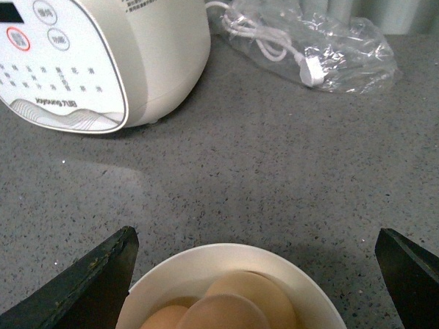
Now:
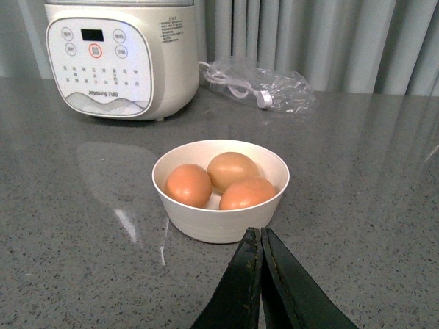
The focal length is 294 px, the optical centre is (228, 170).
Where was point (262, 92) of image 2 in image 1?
[307, 61]
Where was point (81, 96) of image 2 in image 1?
[29, 105]
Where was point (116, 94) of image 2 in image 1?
[74, 103]
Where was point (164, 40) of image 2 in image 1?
[130, 7]
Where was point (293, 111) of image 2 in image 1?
[358, 91]
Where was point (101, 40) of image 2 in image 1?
[20, 20]
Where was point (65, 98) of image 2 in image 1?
[9, 105]
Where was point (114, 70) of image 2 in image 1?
[58, 69]
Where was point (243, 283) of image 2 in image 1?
on the gripper
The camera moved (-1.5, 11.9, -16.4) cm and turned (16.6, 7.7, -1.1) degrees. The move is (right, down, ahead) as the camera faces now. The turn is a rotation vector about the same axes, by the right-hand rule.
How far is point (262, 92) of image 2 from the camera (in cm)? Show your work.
Match in image 1: (307, 61)
Lens distortion: small
With the camera's turn undone = (307, 61) rotated by (-16.6, -7.7, 1.1) degrees = (263, 153)
Parallax in y = 153 - 92 = 61 px
Pixels from centre = 153 - 170 = -17 px
Depth = (focal length × move down - pixels from centre × move ahead) / parallax = (294 × 11.9 - (-17) × (-16.4)) / 61 = (3498.6 - 278.8) / 61 = 3219.8 / 61 = 52.8 cm
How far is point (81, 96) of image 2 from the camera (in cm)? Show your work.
Match in image 1: (29, 105)
Lens distortion: small
With the camera's turn undone = (29, 105) rotated by (-16.6, -7.7, 1.1) degrees = (-28, 185)
Parallax in x = -28 - 81 = -109 px
Pixels from centre = -28 - 228 = -256 px
Depth = (focal length × move right - pixels from centre × move ahead) / parallax = (294 × (-1.5) - (-256) × (-16.4)) / (-109) = (-441 - 4198.4) / (-109) = -4639.4 / (-109) = 42.6 cm
